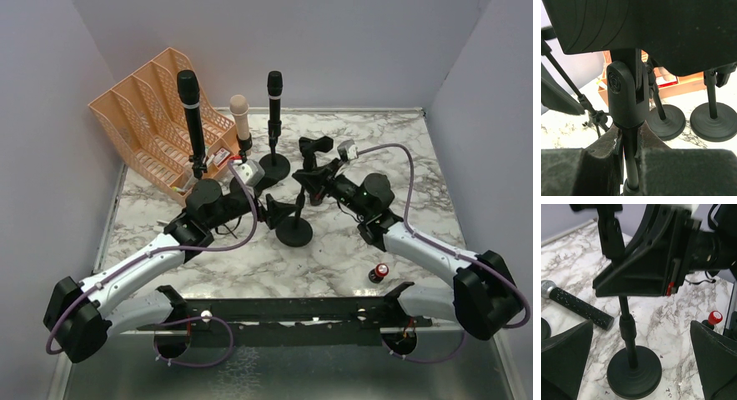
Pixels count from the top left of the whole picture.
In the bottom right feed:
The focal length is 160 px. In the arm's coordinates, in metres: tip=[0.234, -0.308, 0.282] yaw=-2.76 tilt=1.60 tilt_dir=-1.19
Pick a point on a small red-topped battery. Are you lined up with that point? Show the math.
Small red-topped battery: pixel (714, 317)
Spot straight below the gripper: (626, 386)
Error right in the picture: about 0.223 m
Error up in the picture: about 0.177 m
Picture right, in the arm's axes = (cos(yaw), sin(yaw)) = (cos(-2.76), sin(-2.76)) = (-0.928, -0.372)
Picture up, in the arm's axes = (-sin(yaw), cos(yaw)) = (0.372, -0.928)
Move = error right * picture right + error up * picture up = 0.223 * (-0.928, -0.372) + 0.177 * (0.372, -0.928) = (-0.141, -0.247) m
Goal = tip + move = (0.234, -0.308) + (-0.141, -0.247) = (0.093, -0.555) m
Distance to move = sqrt((-0.141)^2 + (-0.247)^2) = 0.284 m
Lined up (within 0.02 m)? 0.284 >= 0.02, so no
